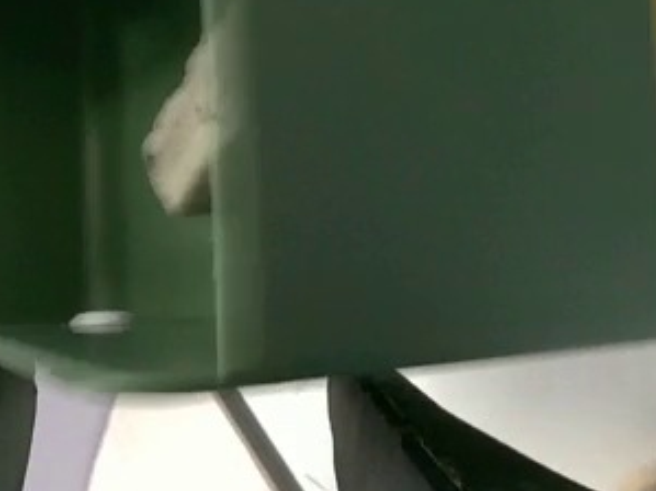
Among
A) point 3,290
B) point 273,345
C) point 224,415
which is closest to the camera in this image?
point 273,345

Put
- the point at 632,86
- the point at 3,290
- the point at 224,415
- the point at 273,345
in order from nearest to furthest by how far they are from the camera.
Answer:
1. the point at 273,345
2. the point at 632,86
3. the point at 3,290
4. the point at 224,415

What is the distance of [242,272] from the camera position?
0.08m

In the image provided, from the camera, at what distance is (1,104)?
223 mm

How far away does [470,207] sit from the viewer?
8.8 centimetres

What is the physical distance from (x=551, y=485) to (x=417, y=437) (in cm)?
1.6

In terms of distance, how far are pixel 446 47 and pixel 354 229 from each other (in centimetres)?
2.0

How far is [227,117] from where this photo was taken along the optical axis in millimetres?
76

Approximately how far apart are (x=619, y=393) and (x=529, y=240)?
0.21m

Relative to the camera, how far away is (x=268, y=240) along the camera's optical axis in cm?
7.6

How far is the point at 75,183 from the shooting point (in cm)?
23.3

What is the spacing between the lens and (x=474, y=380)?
33.6cm

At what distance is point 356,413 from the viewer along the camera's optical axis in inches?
4.69

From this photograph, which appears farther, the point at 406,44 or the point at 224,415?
the point at 224,415

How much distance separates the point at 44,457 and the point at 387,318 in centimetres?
58.5

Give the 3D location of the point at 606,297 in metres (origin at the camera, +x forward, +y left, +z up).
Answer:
(0.096, -0.029, -0.005)

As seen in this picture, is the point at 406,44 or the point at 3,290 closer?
the point at 406,44

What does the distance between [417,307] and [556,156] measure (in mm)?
23

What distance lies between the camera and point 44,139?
0.23 meters

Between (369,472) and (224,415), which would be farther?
(224,415)

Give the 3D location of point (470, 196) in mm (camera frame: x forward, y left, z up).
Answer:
(87, -14, 5)

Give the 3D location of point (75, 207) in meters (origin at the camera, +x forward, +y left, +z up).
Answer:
(0.233, 0.070, 0.011)

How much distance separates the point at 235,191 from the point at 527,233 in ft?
0.10
